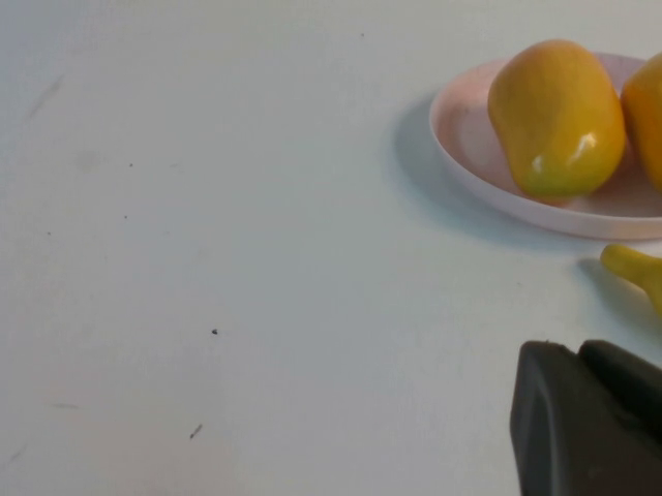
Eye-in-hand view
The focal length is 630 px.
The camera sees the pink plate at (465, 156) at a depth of 14.9 in.
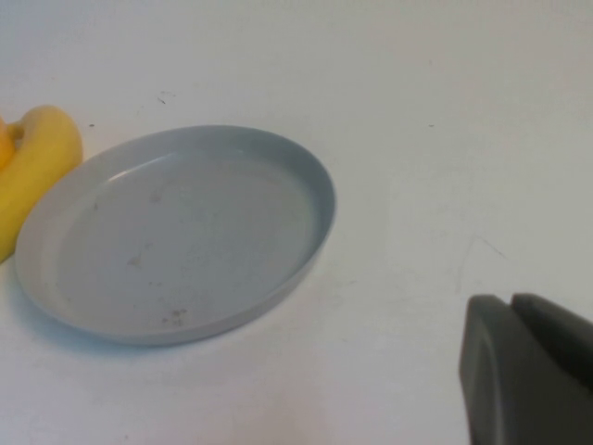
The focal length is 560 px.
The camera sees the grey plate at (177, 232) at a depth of 13.5 in.
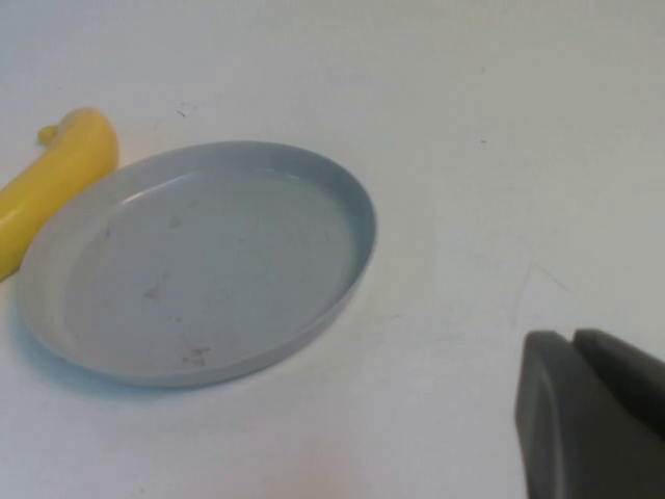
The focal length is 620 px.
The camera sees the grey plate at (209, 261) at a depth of 13.5 in.
